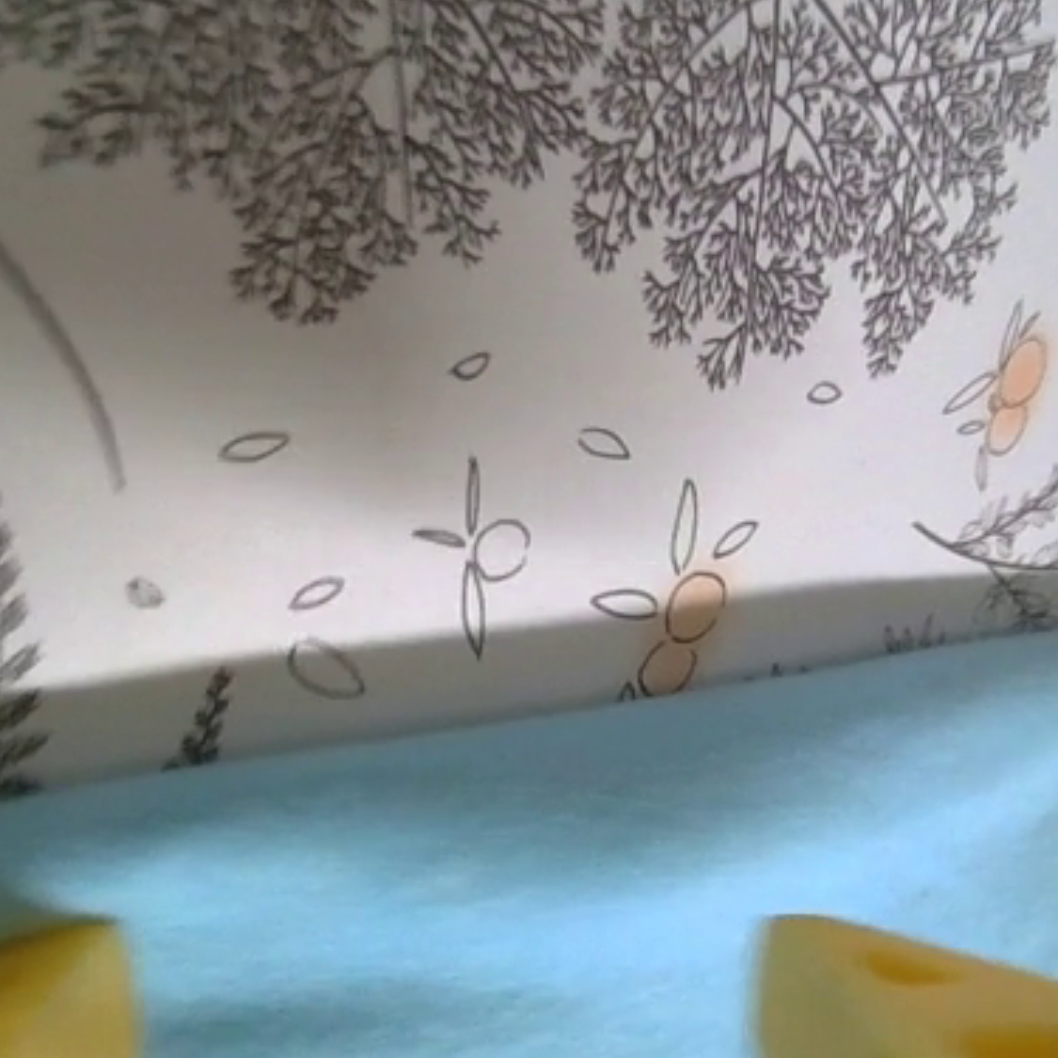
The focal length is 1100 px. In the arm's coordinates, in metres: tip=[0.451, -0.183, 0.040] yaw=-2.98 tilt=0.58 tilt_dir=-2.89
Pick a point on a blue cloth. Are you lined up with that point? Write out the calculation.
Blue cloth: at (444, 966)
Going straight down, the gripper lands at: (374, 898)
Error right in the picture ≈ 0.007 m
Error up in the picture ≈ -0.011 m
Picture right, in the arm's axes = (cos(yaw), sin(yaw)) = (cos(-2.98), sin(-2.98)) = (-0.987, -0.161)
Picture up, in the arm's axes = (-sin(yaw), cos(yaw)) = (0.161, -0.987)
Move = error right × picture right + error up × picture up = 0.007 × (-0.987, -0.161) + (-0.011) × (0.161, -0.987) = (-0.009, 0.010) m
New position = tip + move = (0.451, -0.183) + (-0.009, 0.010) = (0.442, -0.173) m
Length of the move = √((-0.009)² + 0.010²) = 0.013 m
Lined up (within 0.02 m)? 0.013 < 0.02, so yes
